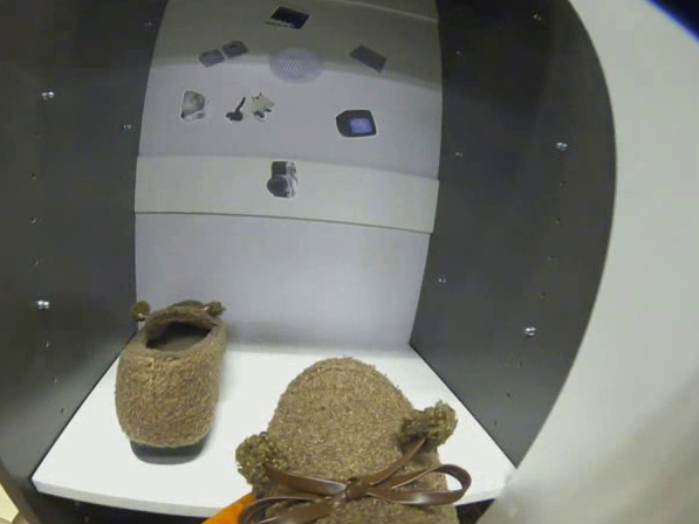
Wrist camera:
Measured from the camera, the cabinet at (38, 249) is 7 inches away.
The depth of the surface at (224, 454) is 9 inches.
The photo places the surface at (166, 130) at a depth of 15 inches.
Along the camera's viewing axis, the surface at (434, 137) is 17 inches out.
